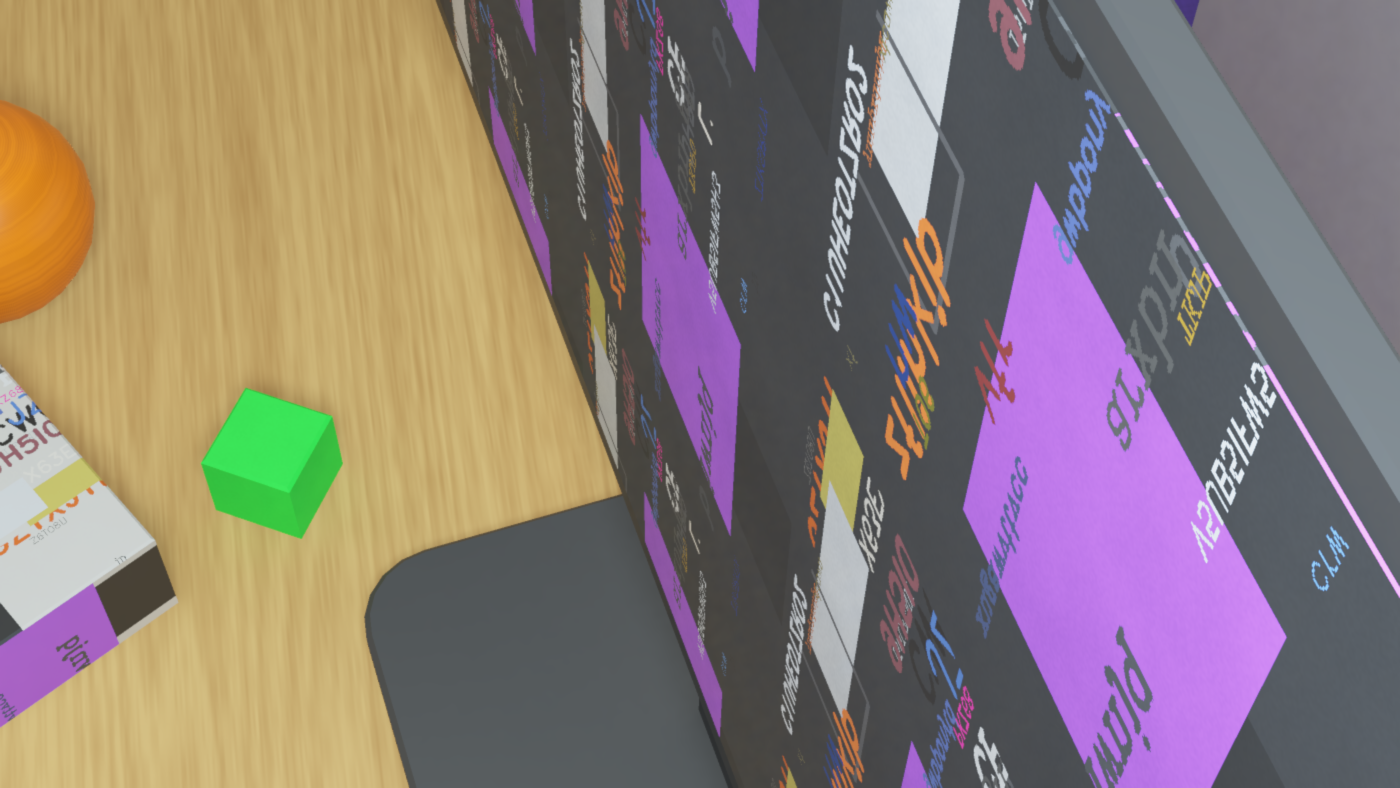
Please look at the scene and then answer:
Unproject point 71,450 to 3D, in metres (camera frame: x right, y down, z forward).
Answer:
(-0.196, 0.018, 0.687)

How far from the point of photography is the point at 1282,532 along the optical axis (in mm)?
222

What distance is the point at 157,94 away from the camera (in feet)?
2.705

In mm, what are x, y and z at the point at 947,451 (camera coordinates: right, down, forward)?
(37, 8, 324)

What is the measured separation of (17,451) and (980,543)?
1.462 ft

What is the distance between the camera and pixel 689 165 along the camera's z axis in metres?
0.439

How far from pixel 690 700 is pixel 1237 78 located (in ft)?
2.357

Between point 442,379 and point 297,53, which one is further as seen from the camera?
point 297,53

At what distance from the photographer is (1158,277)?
235mm

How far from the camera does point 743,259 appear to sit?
0.416 meters

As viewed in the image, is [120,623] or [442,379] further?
[442,379]

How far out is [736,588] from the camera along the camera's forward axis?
51.0 centimetres

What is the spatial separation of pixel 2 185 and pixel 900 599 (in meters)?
0.442

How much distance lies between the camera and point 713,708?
0.586 meters

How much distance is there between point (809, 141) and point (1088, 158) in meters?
0.110

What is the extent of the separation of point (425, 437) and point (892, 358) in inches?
16.56

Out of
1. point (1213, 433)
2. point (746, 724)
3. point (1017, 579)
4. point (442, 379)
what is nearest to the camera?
point (1213, 433)

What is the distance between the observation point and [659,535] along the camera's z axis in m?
0.596

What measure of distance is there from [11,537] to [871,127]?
0.430 metres

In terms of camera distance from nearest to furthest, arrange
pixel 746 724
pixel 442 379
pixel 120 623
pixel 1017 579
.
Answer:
pixel 1017 579 < pixel 746 724 < pixel 120 623 < pixel 442 379

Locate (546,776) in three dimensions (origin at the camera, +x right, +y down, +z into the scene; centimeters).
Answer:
(-4.6, 11.5, 66.1)

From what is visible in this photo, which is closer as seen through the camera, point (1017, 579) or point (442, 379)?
point (1017, 579)

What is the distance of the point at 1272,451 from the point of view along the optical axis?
22.0 cm
